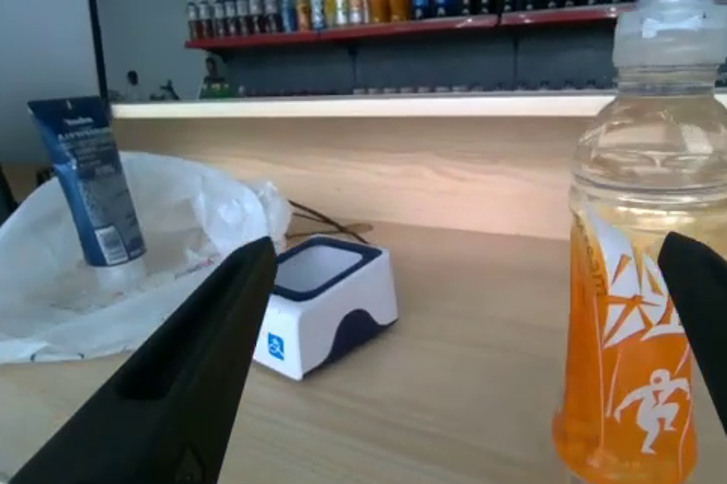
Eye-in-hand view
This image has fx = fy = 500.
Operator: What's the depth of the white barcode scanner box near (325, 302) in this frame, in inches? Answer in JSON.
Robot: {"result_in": 14.1}
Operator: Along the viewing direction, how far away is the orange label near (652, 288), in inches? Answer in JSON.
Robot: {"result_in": 7.7}
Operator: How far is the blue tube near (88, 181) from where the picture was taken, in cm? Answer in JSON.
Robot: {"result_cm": 50.0}
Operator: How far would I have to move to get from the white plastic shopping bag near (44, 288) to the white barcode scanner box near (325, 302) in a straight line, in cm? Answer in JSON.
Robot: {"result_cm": 36.4}
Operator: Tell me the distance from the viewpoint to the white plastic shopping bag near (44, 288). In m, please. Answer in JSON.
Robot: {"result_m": 0.515}
